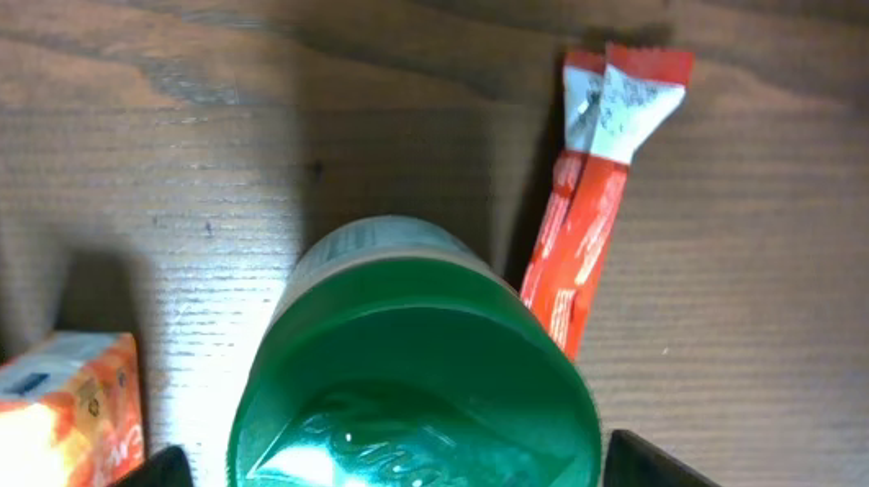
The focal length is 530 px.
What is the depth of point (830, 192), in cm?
16.8
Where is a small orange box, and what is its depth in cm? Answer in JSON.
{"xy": [40, 424], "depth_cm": 12.4}
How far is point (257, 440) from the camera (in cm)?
8.9
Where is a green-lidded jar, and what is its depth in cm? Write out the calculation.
Position in the image: (414, 451)
Edge pixels: (242, 399), (590, 404)
Size in the image = √((590 − 242)² + (404 − 399)²) = 348 px
Real size ≈ 5.9 cm
Depth = focal length × real size / size in the image = 530 × 5.9 / 348 = 9.0 cm
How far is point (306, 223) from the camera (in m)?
0.16
